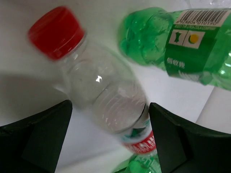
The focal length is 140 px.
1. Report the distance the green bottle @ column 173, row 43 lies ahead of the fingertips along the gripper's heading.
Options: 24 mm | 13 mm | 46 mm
13 mm
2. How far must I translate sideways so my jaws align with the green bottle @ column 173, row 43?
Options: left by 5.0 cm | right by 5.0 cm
right by 5.0 cm
